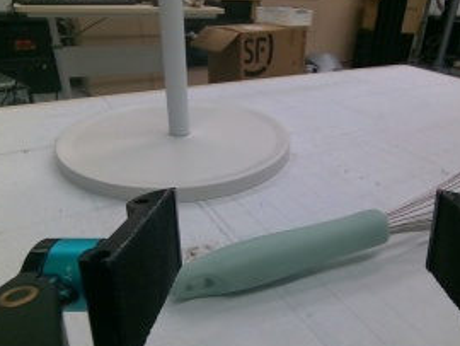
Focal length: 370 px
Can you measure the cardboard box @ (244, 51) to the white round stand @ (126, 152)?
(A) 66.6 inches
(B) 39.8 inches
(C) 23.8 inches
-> A
